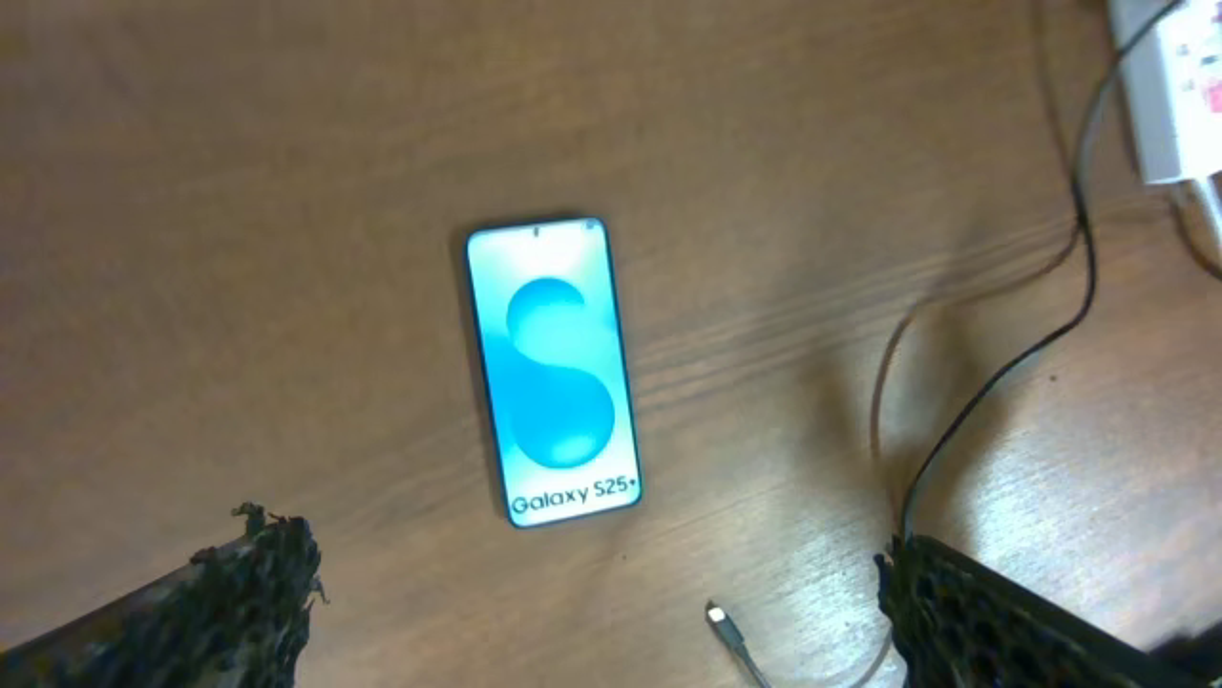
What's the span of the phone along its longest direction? Around 0.156 m
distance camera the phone Around 0.321 m
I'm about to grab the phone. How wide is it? Around 0.074 m
